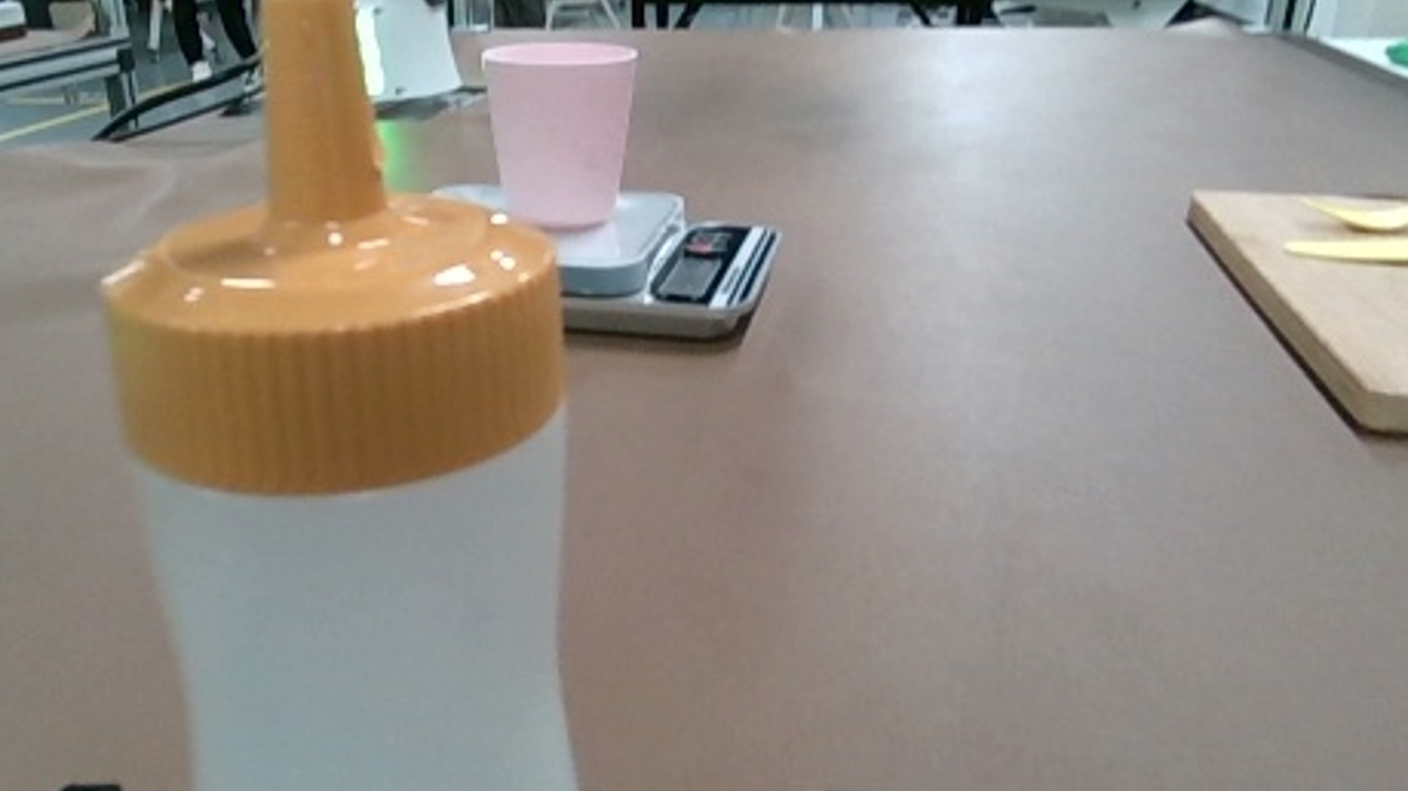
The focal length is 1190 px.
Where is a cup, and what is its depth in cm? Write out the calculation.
Location: (559, 96)
Edge pixels: (495, 136), (627, 136)
Span in the image = 627 - 495 = 132 px
True span ≈ 6.5 cm
Depth = focal length × true span / span in the image = 1190 × 6.5 / 132 = 58.6 cm
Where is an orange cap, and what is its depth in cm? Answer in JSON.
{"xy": [332, 335], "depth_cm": 11.5}
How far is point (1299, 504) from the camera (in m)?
0.397
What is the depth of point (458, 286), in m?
0.122
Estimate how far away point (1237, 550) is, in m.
0.371
